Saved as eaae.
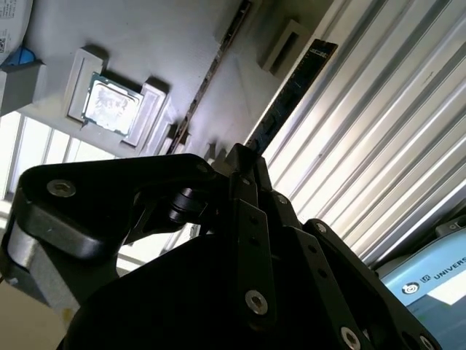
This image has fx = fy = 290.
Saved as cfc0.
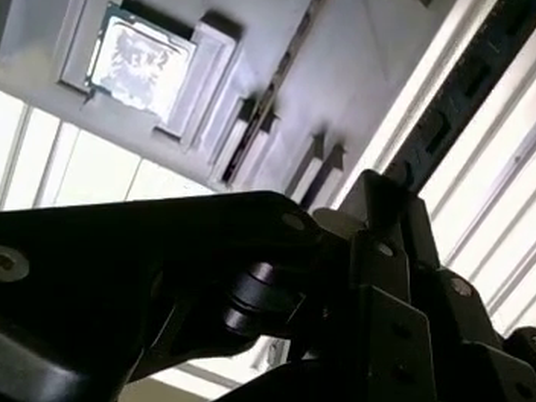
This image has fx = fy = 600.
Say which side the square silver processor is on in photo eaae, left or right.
left
